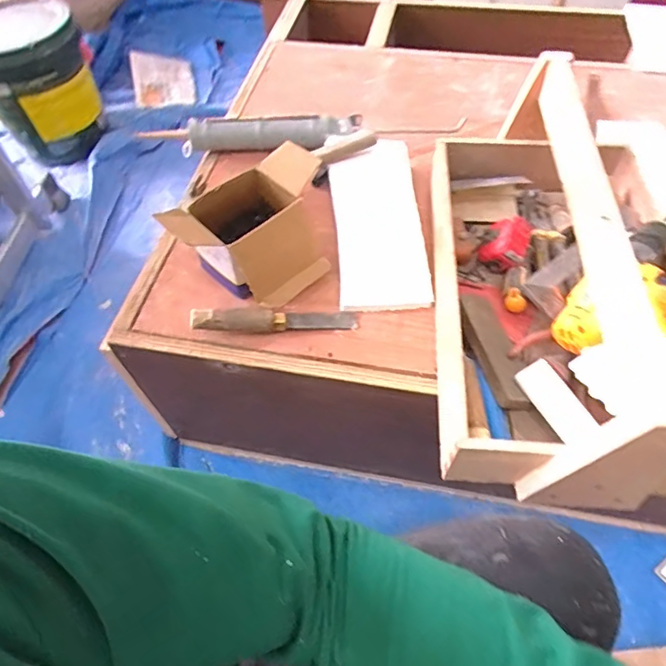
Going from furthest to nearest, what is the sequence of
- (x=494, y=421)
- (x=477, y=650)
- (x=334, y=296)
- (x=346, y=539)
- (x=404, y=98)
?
(x=404, y=98) → (x=334, y=296) → (x=494, y=421) → (x=346, y=539) → (x=477, y=650)

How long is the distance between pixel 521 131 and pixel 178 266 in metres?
0.514

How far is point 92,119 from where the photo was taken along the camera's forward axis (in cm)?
129.8

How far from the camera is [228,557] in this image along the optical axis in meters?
0.258

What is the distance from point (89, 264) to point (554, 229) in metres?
0.994

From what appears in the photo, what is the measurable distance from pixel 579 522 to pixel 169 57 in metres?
1.662

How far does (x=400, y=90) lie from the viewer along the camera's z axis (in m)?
0.920

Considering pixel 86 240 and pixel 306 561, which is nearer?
pixel 306 561

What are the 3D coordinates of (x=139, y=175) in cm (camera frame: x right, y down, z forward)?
(-52.3, -42.6, 132.5)

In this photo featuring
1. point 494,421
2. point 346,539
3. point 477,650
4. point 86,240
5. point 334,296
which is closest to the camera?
point 477,650

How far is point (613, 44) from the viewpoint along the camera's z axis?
3.557ft

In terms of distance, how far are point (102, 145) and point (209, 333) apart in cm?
91.7

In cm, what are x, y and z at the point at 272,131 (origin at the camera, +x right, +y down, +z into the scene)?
(-9.7, -32.1, 78.0)

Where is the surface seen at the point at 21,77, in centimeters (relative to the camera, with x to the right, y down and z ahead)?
(-75.2, -61.6, 118.0)

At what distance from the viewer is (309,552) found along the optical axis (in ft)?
0.993

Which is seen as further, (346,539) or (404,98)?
(404,98)

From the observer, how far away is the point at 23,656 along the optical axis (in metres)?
0.175

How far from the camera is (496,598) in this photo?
307mm

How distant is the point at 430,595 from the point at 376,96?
868 mm

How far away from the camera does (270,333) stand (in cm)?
62.2

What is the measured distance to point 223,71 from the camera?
4.917 feet

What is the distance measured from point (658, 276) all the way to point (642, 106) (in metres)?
0.509

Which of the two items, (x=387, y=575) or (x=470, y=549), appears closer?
(x=387, y=575)
